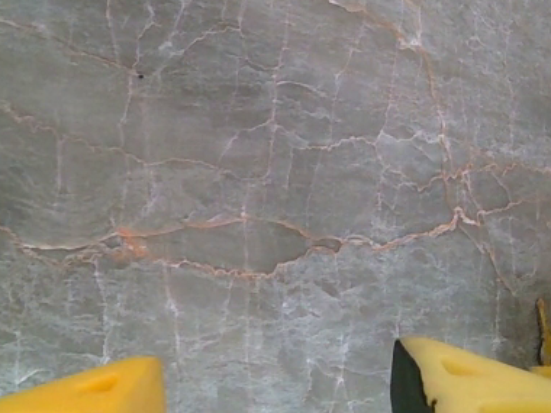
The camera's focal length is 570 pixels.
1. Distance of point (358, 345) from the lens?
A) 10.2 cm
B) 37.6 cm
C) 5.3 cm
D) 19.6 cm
D)
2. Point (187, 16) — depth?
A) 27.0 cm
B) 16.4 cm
B)
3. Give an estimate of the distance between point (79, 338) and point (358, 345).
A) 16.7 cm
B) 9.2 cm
B)
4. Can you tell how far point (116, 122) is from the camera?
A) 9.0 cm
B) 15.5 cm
B)
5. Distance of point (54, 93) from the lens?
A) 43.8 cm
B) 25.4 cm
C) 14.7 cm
C)
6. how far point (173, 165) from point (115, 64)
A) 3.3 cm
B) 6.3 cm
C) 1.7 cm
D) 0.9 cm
A)
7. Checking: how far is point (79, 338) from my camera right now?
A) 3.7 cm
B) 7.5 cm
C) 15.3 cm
C)
